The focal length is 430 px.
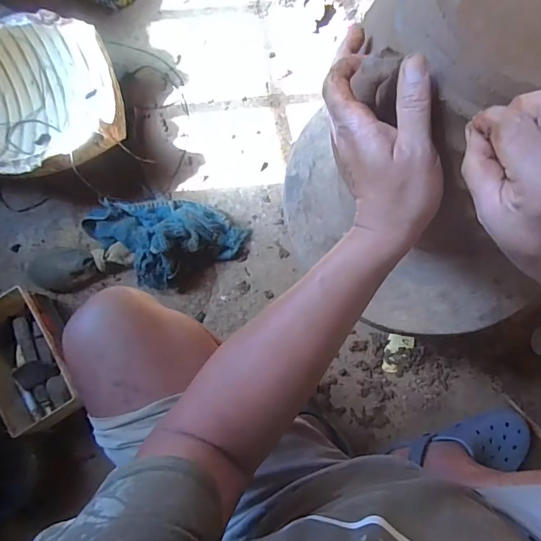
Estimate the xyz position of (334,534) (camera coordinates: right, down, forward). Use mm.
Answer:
(42, 169, 266)

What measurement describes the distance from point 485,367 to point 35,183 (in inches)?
37.64

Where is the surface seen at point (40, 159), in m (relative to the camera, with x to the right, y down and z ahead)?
(-0.391, -0.190, 0.779)

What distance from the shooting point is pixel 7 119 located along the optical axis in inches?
36.56

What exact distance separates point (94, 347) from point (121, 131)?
585mm

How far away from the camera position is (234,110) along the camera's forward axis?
955mm

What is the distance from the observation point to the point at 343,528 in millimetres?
273

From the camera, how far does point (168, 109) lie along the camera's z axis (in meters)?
0.965

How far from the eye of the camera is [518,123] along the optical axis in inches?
9.35

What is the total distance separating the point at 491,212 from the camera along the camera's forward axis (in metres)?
0.274

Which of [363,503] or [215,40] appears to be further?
[215,40]

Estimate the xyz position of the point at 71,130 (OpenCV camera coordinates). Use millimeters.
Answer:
(-416, -295, 955)

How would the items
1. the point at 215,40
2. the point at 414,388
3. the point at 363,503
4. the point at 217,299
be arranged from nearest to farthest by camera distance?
1. the point at 363,503
2. the point at 414,388
3. the point at 217,299
4. the point at 215,40

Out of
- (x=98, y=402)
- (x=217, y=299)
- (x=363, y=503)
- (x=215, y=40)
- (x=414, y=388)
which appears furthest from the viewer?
(x=215, y=40)

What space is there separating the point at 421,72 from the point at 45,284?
787mm

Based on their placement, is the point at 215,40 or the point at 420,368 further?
the point at 215,40

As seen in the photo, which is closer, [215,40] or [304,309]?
[304,309]

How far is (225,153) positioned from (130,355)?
0.586 metres

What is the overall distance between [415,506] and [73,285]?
0.742 meters

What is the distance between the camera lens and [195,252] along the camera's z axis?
0.835 meters

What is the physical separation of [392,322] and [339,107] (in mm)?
330

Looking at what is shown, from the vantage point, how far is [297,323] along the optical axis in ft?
1.085

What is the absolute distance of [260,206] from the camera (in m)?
0.894
